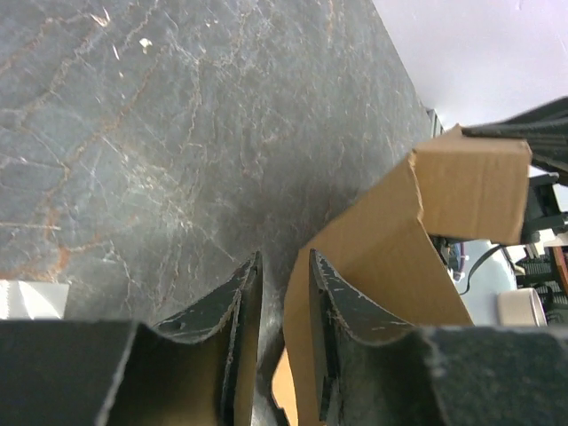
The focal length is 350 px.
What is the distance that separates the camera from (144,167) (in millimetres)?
185

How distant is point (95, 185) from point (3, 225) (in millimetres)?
40

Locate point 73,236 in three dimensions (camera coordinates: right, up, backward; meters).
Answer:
(-0.094, -0.010, -0.151)

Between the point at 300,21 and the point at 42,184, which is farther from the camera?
the point at 300,21

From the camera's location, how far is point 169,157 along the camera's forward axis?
0.652 feet

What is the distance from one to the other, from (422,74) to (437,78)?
30mm

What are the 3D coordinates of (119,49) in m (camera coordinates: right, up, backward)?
(-0.094, 0.091, -0.190)

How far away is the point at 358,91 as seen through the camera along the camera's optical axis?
0.435 metres

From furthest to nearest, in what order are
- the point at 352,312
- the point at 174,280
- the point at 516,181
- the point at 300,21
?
the point at 300,21
the point at 174,280
the point at 516,181
the point at 352,312

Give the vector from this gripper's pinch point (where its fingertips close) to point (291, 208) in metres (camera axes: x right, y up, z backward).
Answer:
(0.004, 0.024, -0.125)

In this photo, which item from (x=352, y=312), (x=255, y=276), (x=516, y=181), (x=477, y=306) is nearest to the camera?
(x=352, y=312)

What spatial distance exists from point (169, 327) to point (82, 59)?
0.163m

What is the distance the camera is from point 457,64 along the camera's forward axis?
635 millimetres

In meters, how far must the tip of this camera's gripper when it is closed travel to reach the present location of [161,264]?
0.071

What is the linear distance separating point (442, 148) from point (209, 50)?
0.577ft

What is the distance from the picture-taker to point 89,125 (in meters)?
0.168

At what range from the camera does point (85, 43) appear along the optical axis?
0.176 metres

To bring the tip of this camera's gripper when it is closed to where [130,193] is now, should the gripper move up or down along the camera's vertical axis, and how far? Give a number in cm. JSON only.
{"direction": "up", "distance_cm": 3.0}

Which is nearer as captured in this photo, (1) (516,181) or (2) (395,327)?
(2) (395,327)

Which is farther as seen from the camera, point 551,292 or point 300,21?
point 551,292

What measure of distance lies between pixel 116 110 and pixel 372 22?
1.641 feet

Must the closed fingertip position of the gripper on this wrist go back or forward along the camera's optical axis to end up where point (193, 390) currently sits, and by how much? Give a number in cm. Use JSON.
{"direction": "back", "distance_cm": 9.7}

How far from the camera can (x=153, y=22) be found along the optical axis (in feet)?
0.697

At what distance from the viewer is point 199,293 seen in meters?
0.192

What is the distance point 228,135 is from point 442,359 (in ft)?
0.742

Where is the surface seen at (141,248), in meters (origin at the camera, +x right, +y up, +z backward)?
(-0.074, -0.018, -0.173)

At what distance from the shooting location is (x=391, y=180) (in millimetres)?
174
